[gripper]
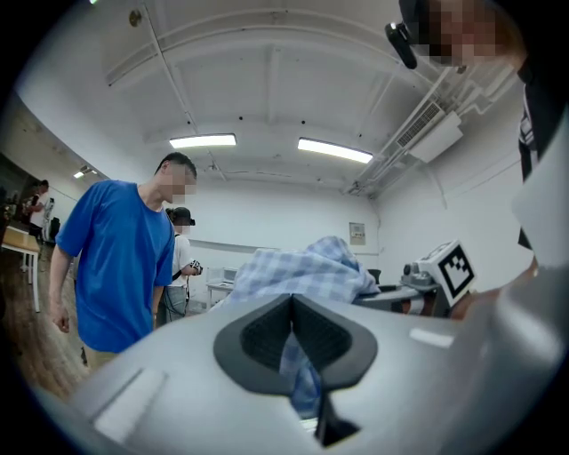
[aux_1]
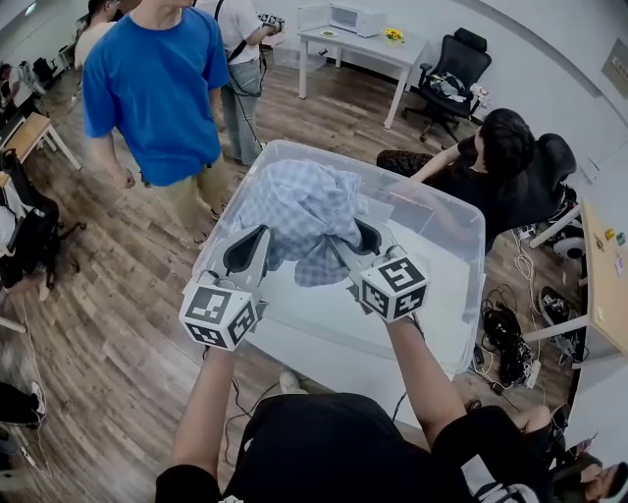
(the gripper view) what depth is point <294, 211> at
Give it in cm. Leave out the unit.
298
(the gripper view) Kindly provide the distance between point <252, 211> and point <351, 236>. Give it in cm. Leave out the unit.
235
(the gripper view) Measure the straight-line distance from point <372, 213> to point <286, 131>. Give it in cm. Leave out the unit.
279
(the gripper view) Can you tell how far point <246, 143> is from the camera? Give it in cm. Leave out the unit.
231
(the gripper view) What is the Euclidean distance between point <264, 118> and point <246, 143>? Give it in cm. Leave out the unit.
65
